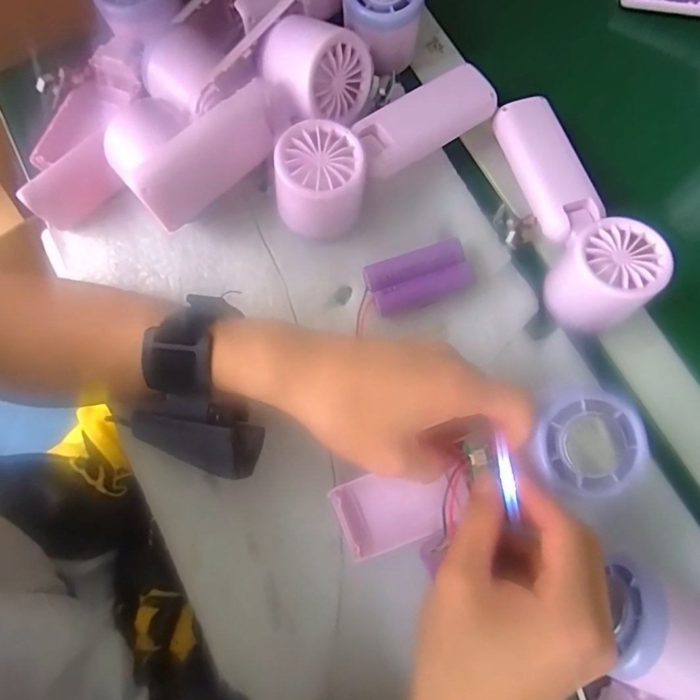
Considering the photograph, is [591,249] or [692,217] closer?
[591,249]

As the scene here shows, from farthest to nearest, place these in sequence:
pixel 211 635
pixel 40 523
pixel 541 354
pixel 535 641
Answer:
pixel 40 523 → pixel 541 354 → pixel 211 635 → pixel 535 641

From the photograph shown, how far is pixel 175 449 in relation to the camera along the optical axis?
0.792 ft

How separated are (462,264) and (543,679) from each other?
0.219 metres

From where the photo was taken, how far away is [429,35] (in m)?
0.356

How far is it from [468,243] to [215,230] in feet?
0.571

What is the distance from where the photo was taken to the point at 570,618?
0.582 ft

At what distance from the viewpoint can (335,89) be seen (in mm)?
279

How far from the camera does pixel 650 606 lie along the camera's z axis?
212 mm

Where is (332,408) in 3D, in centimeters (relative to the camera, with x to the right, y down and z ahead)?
(-0.8, 2.7, 20.9)

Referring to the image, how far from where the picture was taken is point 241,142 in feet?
0.884

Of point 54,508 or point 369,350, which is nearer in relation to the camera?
point 369,350

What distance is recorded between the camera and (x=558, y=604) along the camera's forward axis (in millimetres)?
181

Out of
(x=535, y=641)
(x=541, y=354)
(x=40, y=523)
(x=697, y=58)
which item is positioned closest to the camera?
(x=535, y=641)

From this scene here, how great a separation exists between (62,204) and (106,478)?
22.1cm

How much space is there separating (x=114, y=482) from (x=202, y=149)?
0.918 feet

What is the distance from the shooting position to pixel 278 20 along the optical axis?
277 millimetres

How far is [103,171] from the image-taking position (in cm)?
29.3

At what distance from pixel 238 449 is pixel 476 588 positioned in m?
0.132

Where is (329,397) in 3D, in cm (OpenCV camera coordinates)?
(-1.0, 2.2, 20.9)

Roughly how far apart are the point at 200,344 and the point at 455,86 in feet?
0.798

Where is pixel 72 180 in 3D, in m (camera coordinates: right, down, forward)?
(-0.179, -0.109, 0.289)

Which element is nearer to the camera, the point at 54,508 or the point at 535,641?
the point at 535,641
